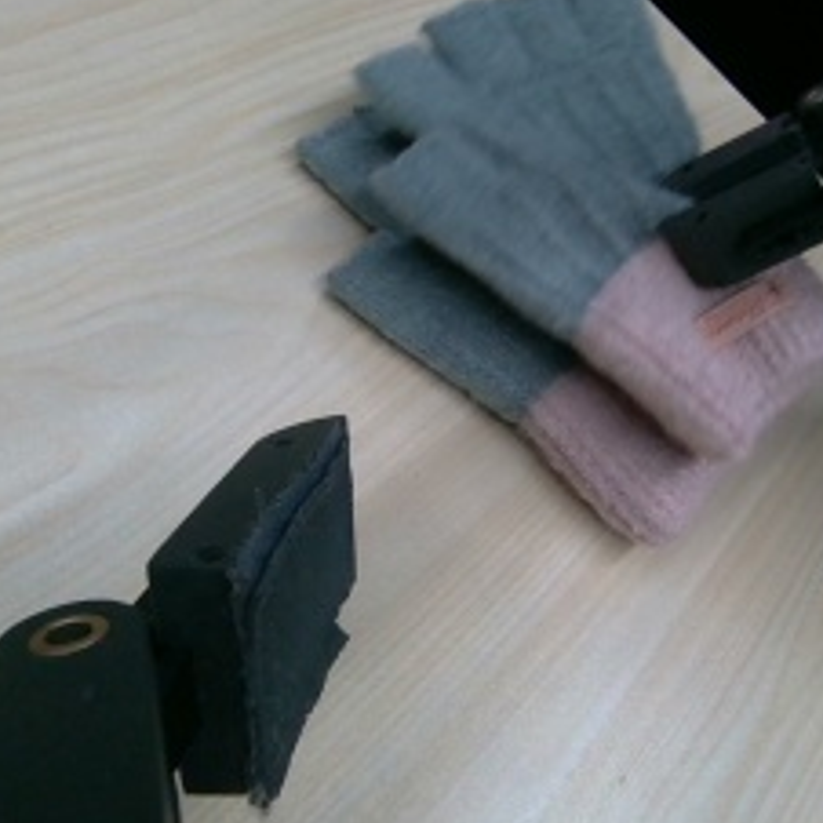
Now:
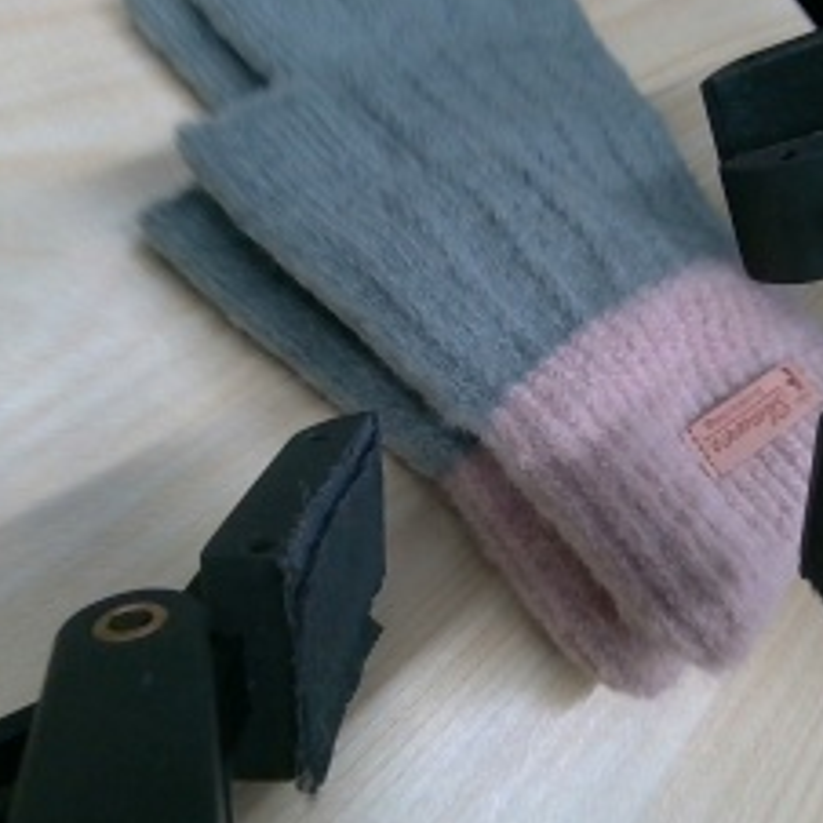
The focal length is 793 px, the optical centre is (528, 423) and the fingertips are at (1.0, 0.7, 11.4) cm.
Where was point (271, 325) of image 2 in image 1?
[412, 331]
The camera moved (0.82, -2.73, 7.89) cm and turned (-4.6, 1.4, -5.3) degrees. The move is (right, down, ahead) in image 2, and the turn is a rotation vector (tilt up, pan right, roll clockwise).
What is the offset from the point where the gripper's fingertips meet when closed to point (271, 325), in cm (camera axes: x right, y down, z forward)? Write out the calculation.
In image 1: (412, 331)
Lens distortion: small
With the camera's turn undone = (412, 331) rotated by (4.6, -1.4, 5.3) degrees = (403, 254)
Parallax in x = 403 - 271 = 132 px
Pixels from centre = 403 - 528 = -125 px
Depth = (focal length * move right - pixels from centre * move ahead) / parallax = (793 * 0.82 - (-125) * 7.89) / 132 = (650.26 - (-986.25)) / 132 = 1636.51 / 132 = 12.4 cm
Right of the camera = (x - centre x) * depth / focal length = (271 - 528) * 12.4 / 793 = -4.0 cm
Down from the camera = (y - centre y) * depth / focal length = (325 - 423) * 12.4 / 793 = -1.5 cm
Offset = (right, down, depth) - fingertips = (-4.0, -1.5, 12.4) - (1.0, 0.7, 11.4) = (-5.0, -2.2, 1.0) cm
Is that point where the fingertips would close? no
